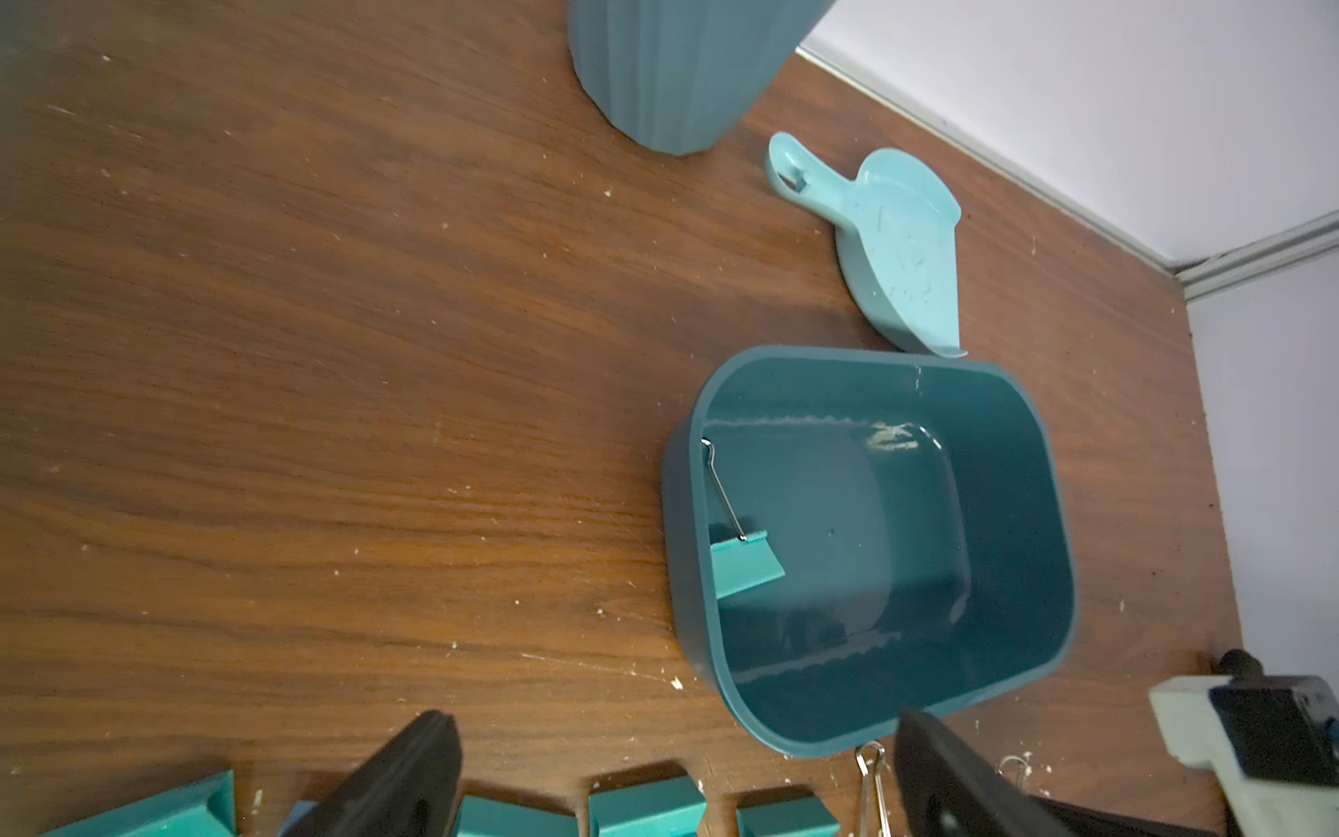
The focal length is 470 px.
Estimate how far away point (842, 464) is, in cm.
30.3
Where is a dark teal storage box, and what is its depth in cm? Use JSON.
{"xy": [886, 460], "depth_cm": 31.9}
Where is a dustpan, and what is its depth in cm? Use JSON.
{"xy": [895, 213], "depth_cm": 36.6}
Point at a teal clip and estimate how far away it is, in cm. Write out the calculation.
Location: (662, 809)
Endpoints: (589, 806), (706, 806)
Span in the image = 706 - 589 = 117 px
Physical span: about 5.3 cm
Distance from the camera = focal length * physical span / span in the image = 470 * 5.3 / 117 = 21.3 cm
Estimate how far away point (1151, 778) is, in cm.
39.1
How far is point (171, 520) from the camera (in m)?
0.17
